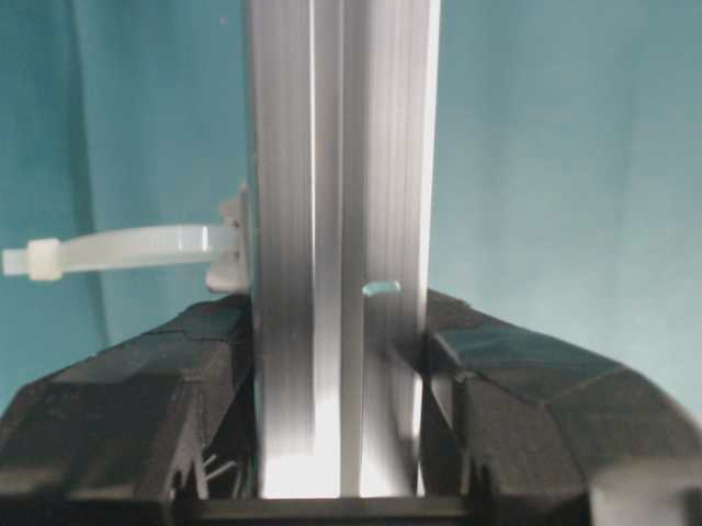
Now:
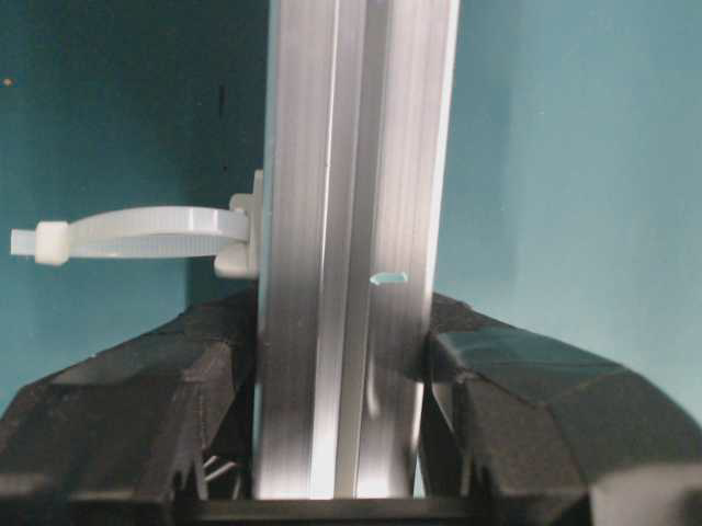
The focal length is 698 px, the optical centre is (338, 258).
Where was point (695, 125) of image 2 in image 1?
[517, 51]
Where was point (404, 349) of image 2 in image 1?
moved
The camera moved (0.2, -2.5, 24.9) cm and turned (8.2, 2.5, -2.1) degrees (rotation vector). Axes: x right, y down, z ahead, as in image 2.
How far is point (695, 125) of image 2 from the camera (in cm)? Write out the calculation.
Match in image 1: (517, 51)
Lens distortion: small
With the camera's turn undone = (517, 51) rotated by (-8.2, -2.5, 2.1) degrees = (485, 163)
Shift in x = 485 − 695 = -210 px
Pixels from centre = 485 − 338 = 147 px
Depth = (focal length × move right − pixels from centre × move ahead) ÷ shift = (698 × 0.2 − 147 × 24.9) ÷ (-210) = (139.6 − 3660.3) ÷ (-210) = -3520.7 ÷ (-210) = 16.8 cm
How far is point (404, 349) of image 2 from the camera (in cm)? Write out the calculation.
Match in image 1: it moved, so can't triangulate
Depth by eye ≈ 11.9 cm
